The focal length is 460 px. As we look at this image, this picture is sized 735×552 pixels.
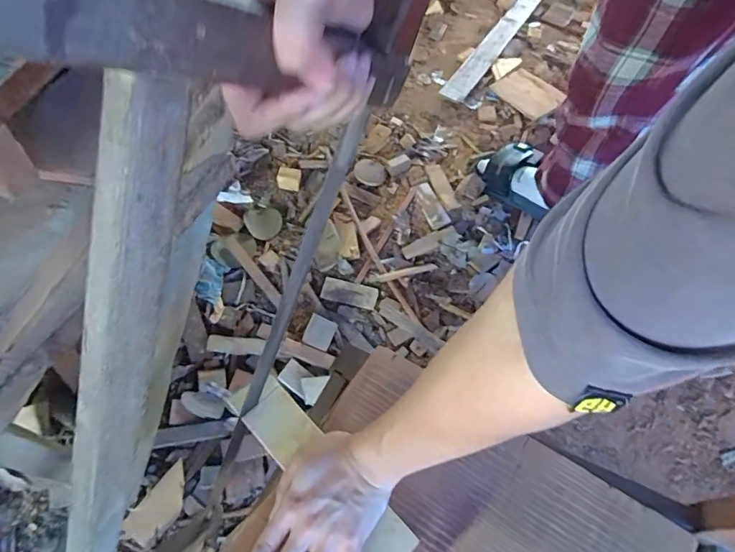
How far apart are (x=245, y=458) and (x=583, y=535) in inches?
24.73

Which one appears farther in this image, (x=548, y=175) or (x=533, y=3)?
(x=533, y=3)

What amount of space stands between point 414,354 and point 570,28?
136.1 cm

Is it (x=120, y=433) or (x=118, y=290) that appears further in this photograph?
(x=120, y=433)

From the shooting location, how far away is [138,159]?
0.594 feet

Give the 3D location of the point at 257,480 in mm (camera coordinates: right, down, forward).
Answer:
(-206, 381, 851)

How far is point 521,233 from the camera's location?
3.642ft

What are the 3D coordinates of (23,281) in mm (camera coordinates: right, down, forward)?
(-249, 4, 330)

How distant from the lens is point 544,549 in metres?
0.400

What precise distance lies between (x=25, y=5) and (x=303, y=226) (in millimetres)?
1011

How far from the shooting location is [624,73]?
0.587 m

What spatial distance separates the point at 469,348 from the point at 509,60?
1.461 m

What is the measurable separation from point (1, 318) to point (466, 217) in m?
0.978

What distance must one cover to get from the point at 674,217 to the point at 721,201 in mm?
12

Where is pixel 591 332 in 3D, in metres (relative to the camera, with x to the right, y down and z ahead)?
(0.082, 0.021, 0.168)

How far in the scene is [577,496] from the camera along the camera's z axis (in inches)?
16.69

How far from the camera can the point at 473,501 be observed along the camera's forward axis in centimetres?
42.2

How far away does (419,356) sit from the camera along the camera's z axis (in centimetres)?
97.6

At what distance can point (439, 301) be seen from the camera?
1032mm

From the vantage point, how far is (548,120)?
124.7 cm

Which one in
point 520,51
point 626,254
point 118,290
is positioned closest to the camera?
point 626,254

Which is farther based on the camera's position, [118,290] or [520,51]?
[520,51]

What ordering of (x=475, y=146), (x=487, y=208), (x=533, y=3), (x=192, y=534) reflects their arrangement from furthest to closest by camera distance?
1. (x=533, y=3)
2. (x=475, y=146)
3. (x=487, y=208)
4. (x=192, y=534)
